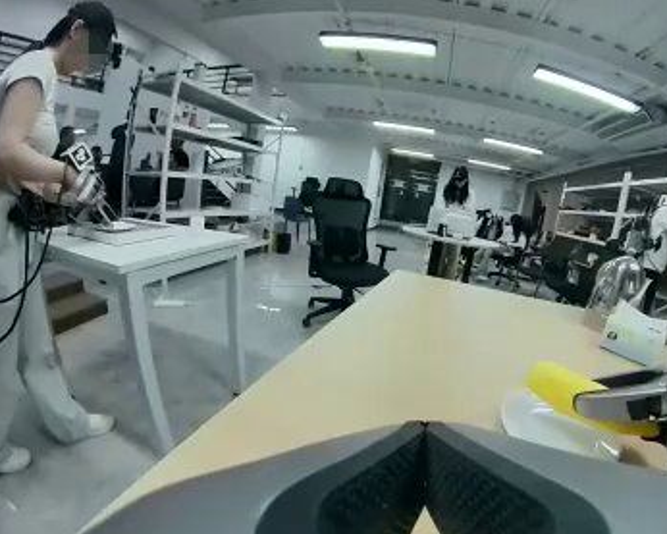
how far apart the white table seen at [147, 247] and the point seen at [558, 382]
Report lengths in feet. Round it. Tell me briefly.
Answer: Just about 4 feet.
What's the range from the camera to the white table seen at [147, 247] (feet)? Round it. Tell me briefly.
Answer: It's 3 feet away.
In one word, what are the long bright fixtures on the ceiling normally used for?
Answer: lighting
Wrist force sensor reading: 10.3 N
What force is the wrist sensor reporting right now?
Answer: 10.3 N
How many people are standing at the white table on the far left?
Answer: one
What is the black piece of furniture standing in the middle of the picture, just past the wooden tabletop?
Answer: an office chair
